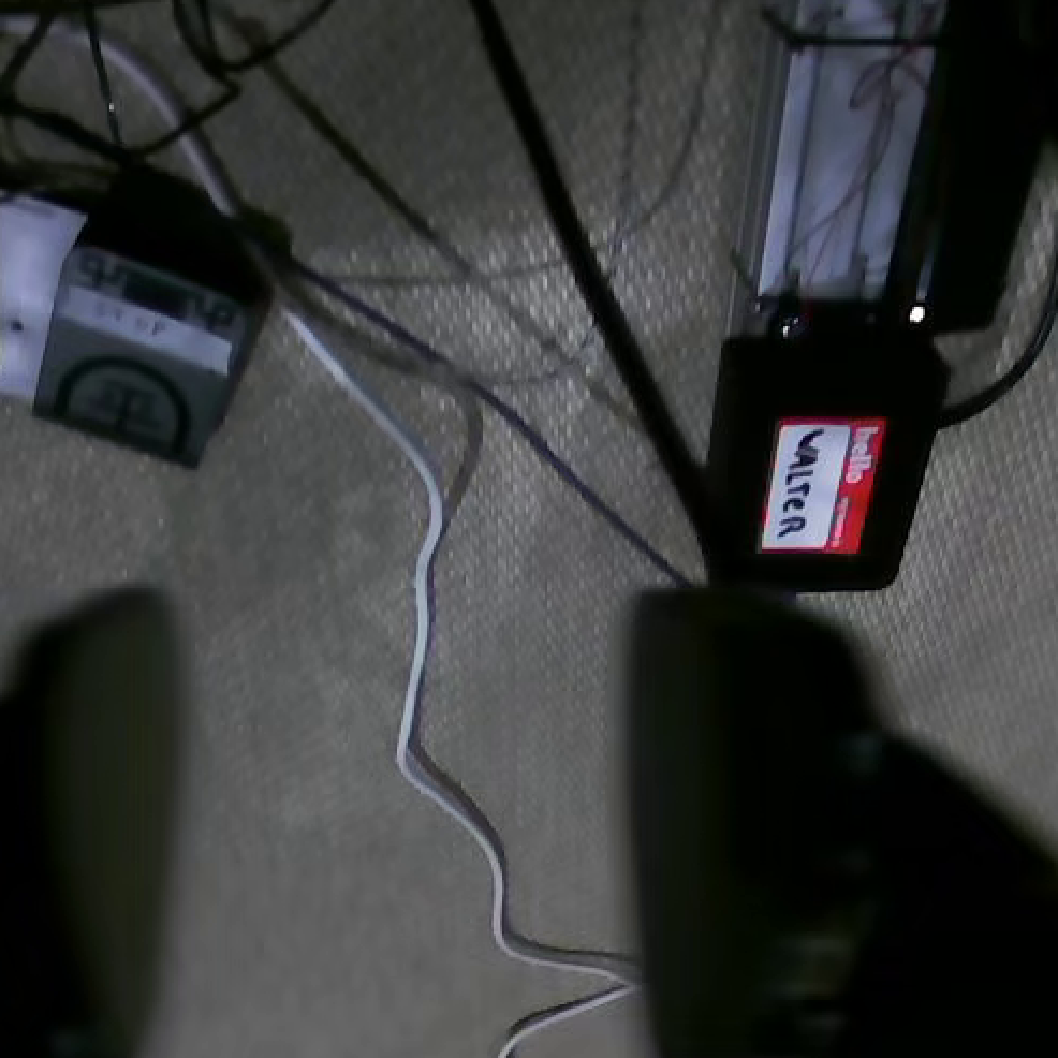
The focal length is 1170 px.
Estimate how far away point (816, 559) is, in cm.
59.3
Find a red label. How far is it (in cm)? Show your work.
Pixel: (823, 464)
Endpoints: (810, 554), (833, 416)
Size in the image = sqrt((833 - 810)^2 + (554 - 416)^2) = 140 px
Real size: about 6.8 cm
Depth = focal length * real size / size in the image = 1170 * 6.8 / 140 = 56.8 cm
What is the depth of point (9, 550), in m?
0.692
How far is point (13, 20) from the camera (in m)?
0.502
